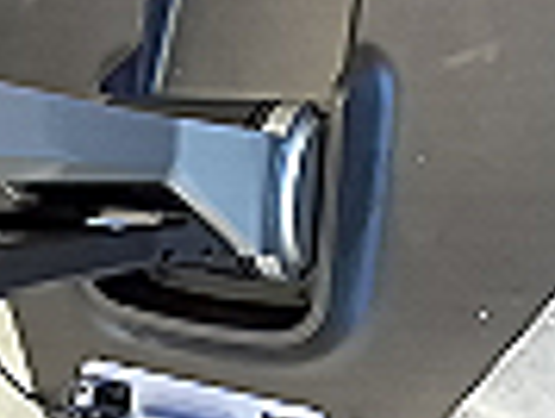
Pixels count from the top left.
In camera coordinates, point (551, 221) has a depth of 35.3 centimeters.
The Euclidean distance from point (420, 77) to point (508, 209) measures 10.9 centimeters.
Along the camera's viewing axis, point (46, 315) is 51.9 centimeters out.
The estimated depth of point (508, 209) from the camera is 36.2 centimeters.
Comparing point (115, 196) with point (420, 77), the object at greater depth is point (420, 77).
The range from the camera to point (539, 302) is 35.1 centimeters.
The segment joining point (551, 221) and point (539, 302) has a length of 5.3 centimeters.
